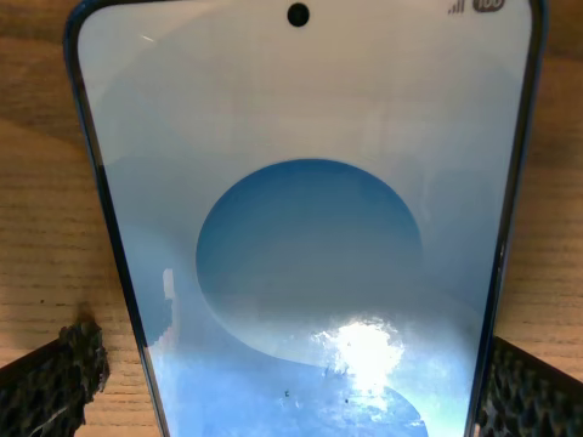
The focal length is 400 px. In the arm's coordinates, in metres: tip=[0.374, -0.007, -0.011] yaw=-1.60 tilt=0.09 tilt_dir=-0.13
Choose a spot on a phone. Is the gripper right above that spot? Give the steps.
Phone: pixel (305, 126)
Spot straight below the gripper: (278, 358)
Offset right in the image ≈ 0.003 m
Offset up in the image ≈ 0.057 m
Image right, in the arm's axes = (cos(yaw), sin(yaw)) = (cos(-1.60), sin(-1.60)) = (-0.029, -1.000)
Image up, in the arm's axes = (-sin(yaw), cos(yaw)) = (1.000, -0.029)
Move = offset right × image right + offset up × image up = 0.003 × (-0.029, -1.000) + 0.057 × (1.000, -0.029) = (0.057, -0.005) m
Goal = tip + move = (0.374, -0.007) + (0.057, -0.005) = (0.431, -0.012) m
Length of the move = √(0.057² + (-0.005)²) = 0.057 m
Lined up (within 0.02 m)? 0.057 ≥ 0.02, so no
